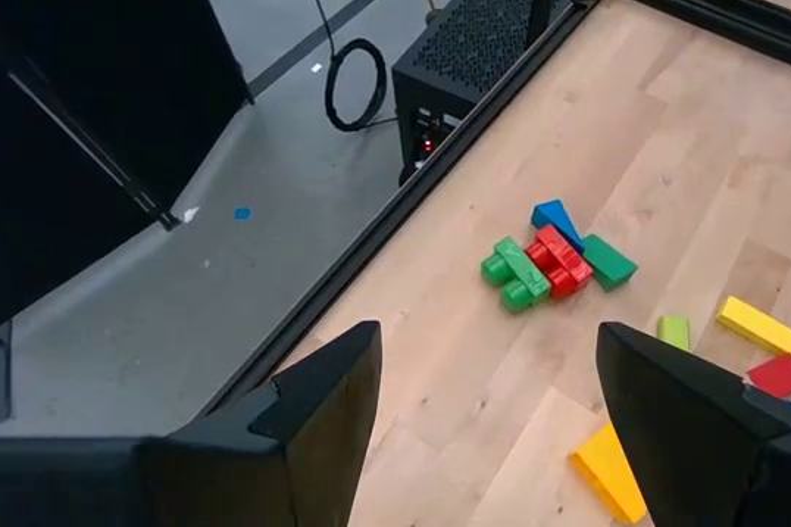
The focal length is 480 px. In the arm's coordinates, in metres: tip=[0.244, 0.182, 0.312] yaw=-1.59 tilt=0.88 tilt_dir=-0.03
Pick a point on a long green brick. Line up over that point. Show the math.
Long green brick: pixel (613, 268)
Where the gripper would land: (459, 488)
Error right in the picture ≈ 0.147 m
Error up in the picture ≈ 0.186 m
Picture right, in the arm's axes = (cos(yaw), sin(yaw)) = (cos(-1.59), sin(-1.59)) = (-0.019, -1.000)
Picture up, in the arm's axes = (-sin(yaw), cos(yaw)) = (1.000, -0.019)
Move = error right × picture right + error up × picture up = 0.147 × (-0.019, -1.000) + 0.186 × (1.000, -0.019) = (0.183, -0.151) m
Target = tip + move = (0.244, 0.182) + (0.183, -0.151) = (0.427, 0.031) m
Distance to move = √(0.183² + (-0.151)²) = 0.237 m
Lined up before the move (within 0.02 m)? 0.237 ≥ 0.02, so no
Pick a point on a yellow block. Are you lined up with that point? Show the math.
Yellow block: pixel (741, 318)
Where the gripper would land: (459, 488)
Error right in the picture ≈ 0.262 m
Error up in the picture ≈ 0.139 m
Picture right, in the arm's axes = (cos(yaw), sin(yaw)) = (cos(-1.59), sin(-1.59)) = (-0.019, -1.000)
Picture up, in the arm's axes = (-sin(yaw), cos(yaw)) = (1.000, -0.019)
Move = error right × picture right + error up × picture up = 0.262 × (-0.019, -1.000) + 0.139 × (1.000, -0.019) = (0.134, -0.265) m
Target = tip + move = (0.244, 0.182) + (0.134, -0.265) = (0.378, -0.083) m
Distance to move = √(0.134² + (-0.265)²) = 0.297 m
Lined up (within 0.02 m)? 0.297 ≥ 0.02, so no
